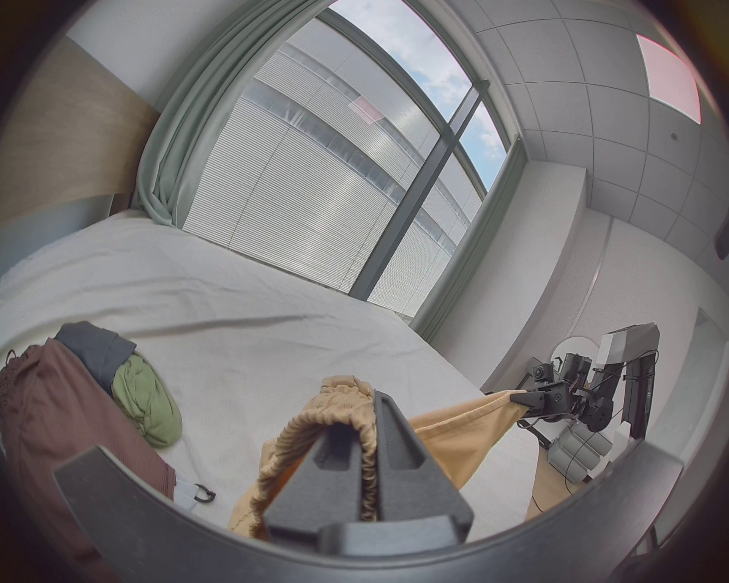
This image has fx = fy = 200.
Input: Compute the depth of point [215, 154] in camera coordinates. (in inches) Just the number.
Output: 29.0
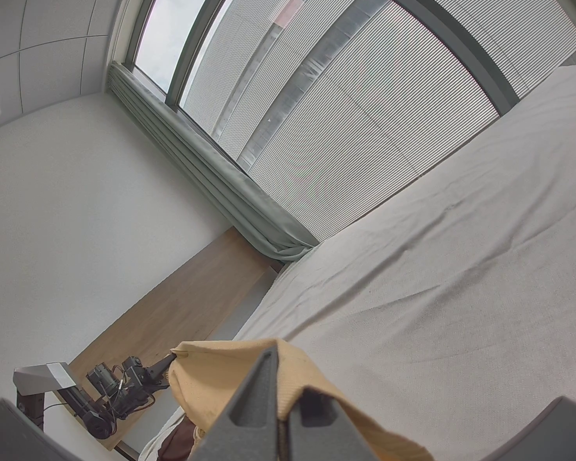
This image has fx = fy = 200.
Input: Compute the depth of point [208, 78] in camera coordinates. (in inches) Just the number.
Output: 44.6
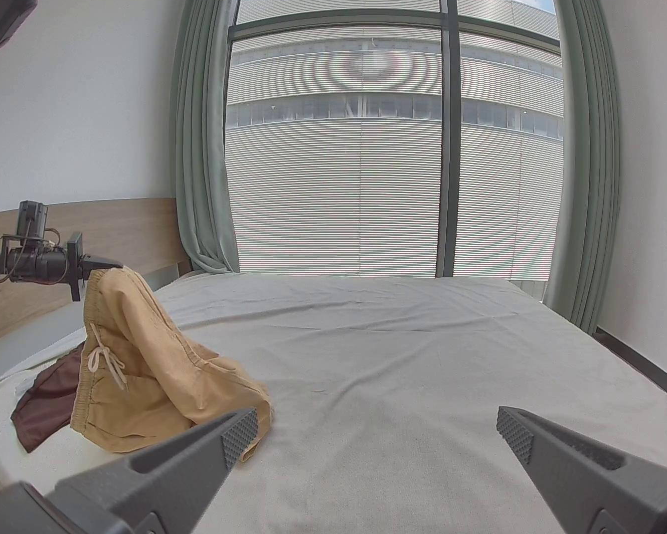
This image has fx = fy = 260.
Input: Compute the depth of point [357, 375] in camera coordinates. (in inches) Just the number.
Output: 22.7
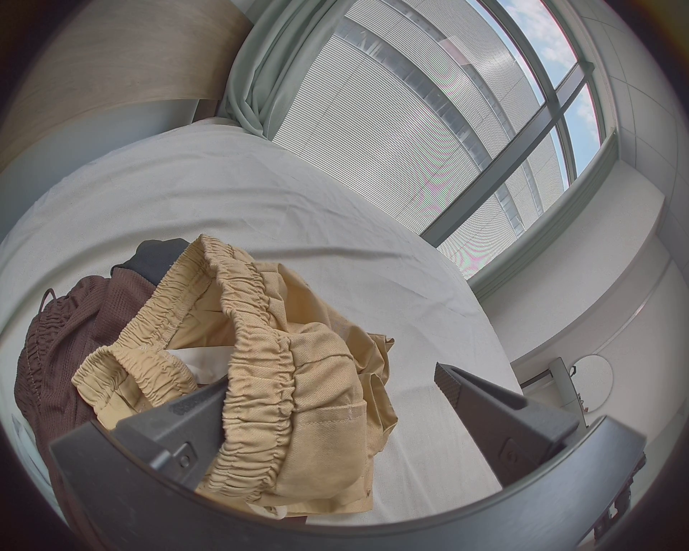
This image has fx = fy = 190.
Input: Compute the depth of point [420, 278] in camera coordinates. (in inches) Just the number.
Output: 26.6
